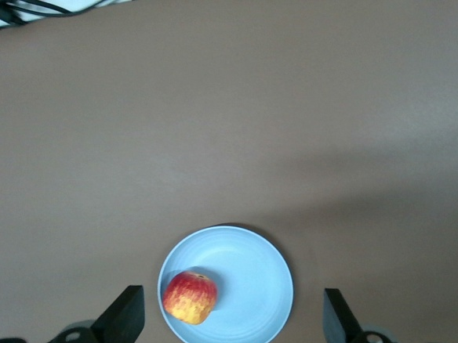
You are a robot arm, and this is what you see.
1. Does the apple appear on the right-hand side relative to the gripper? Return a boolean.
False
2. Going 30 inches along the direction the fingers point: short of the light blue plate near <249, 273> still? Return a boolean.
False
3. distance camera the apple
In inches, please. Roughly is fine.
16
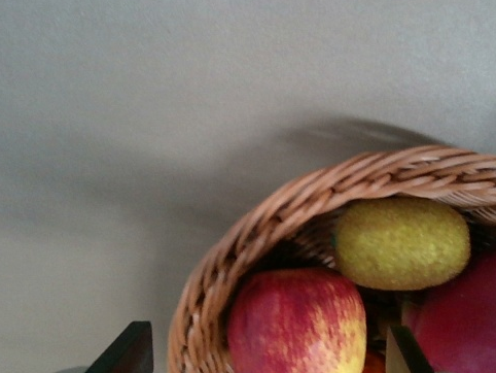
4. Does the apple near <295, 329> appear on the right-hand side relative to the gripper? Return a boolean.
True
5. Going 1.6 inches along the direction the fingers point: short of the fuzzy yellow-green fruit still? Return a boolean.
False
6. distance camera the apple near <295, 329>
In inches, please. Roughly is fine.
7
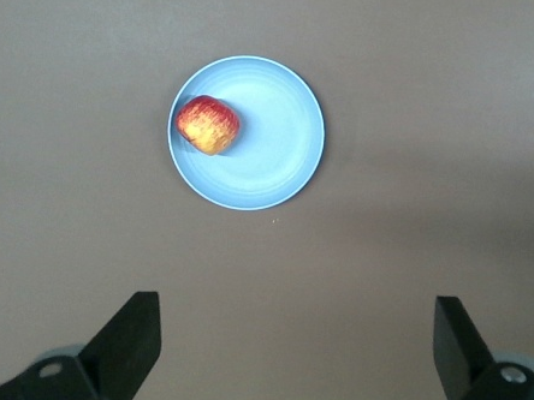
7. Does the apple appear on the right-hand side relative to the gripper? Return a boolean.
False
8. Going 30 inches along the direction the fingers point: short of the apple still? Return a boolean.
False
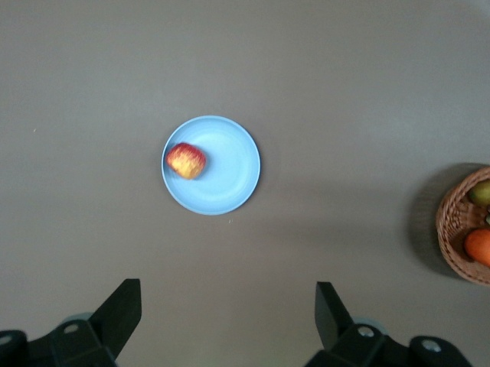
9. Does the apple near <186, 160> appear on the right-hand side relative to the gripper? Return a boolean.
False
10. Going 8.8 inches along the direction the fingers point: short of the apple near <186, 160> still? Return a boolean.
True
